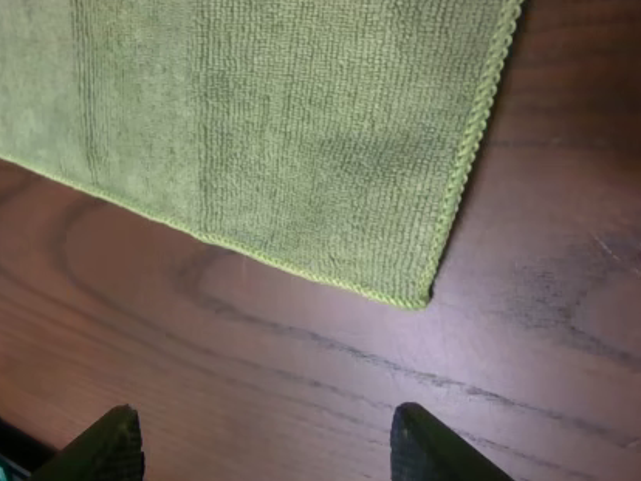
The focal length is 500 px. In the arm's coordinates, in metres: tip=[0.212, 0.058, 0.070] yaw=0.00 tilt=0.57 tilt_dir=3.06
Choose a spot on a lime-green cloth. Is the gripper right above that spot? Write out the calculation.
Lime-green cloth: at (262, 112)
Spot straight below the gripper: (404, 286)
Error right in the picture ~ -0.056 m
Error up in the picture ~ 0.050 m
Picture right, in the arm's axes = (cos(yaw), sin(yaw)) = (cos(0.00), sin(0.00)) = (1.000, 0.000)
Picture up, in the arm's axes = (-sin(yaw), cos(yaw)) = (0.000, 1.000)
Move = error right * picture right + error up * picture up = -0.056 * (1.000, 0.000) + 0.050 * (0.000, 1.000) = (-0.056, 0.050) m
Goal = tip + move = (0.212, 0.058) + (-0.056, 0.050) = (0.156, 0.108) m
Length of the move = sqrt((-0.056)**2 + 0.050**2) = 0.075 m
Lined up (within 0.02 m)? 0.075 >= 0.02, so no
